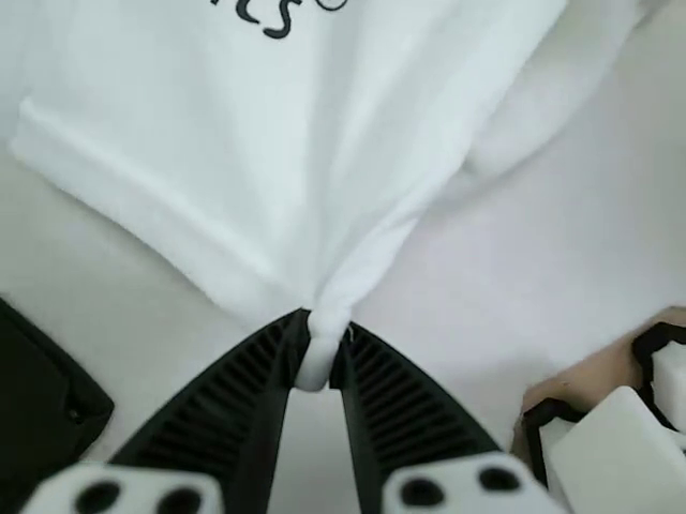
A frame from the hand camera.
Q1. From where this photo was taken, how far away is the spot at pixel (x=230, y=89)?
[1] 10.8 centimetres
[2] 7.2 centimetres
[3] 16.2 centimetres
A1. [3]

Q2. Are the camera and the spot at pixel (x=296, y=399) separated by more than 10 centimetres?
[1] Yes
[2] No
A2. [1]

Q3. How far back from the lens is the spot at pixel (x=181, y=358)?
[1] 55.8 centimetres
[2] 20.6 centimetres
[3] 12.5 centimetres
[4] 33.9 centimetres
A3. [2]

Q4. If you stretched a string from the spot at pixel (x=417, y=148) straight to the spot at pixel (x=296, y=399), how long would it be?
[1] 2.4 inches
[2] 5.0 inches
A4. [2]

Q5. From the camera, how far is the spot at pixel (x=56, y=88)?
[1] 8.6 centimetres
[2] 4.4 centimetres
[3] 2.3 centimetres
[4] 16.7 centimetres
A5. [4]

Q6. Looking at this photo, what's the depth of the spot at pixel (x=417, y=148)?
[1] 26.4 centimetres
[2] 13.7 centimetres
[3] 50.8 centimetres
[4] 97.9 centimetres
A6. [2]

